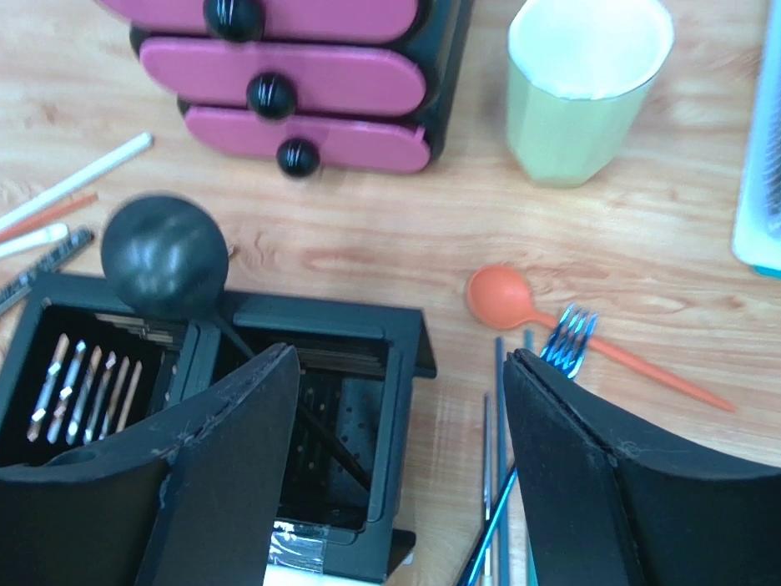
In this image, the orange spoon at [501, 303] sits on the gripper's right.
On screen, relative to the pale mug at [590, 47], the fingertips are lower.
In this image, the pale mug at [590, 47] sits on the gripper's right.
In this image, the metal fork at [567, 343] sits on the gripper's right.
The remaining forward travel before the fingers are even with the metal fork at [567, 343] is 11.5 centimeters.
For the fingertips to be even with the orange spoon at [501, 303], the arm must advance 13.9 centimeters.
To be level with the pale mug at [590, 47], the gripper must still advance 22.7 centimeters.
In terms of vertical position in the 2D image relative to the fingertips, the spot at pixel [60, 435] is further down.
